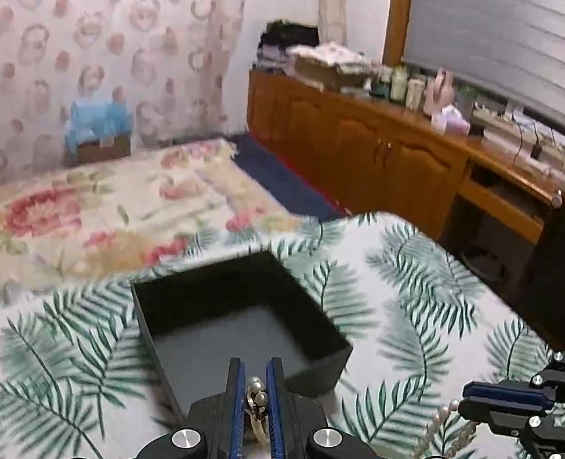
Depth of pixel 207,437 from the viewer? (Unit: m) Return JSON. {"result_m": 0.08}
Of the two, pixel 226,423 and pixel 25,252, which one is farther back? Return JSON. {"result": "pixel 25,252"}
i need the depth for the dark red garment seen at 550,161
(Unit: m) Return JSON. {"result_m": null}
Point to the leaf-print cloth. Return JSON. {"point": [25, 379]}
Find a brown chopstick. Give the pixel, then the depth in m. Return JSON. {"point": null, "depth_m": null}
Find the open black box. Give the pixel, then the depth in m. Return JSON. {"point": [239, 318], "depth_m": 0.32}
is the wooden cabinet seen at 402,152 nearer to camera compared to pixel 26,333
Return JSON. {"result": false}
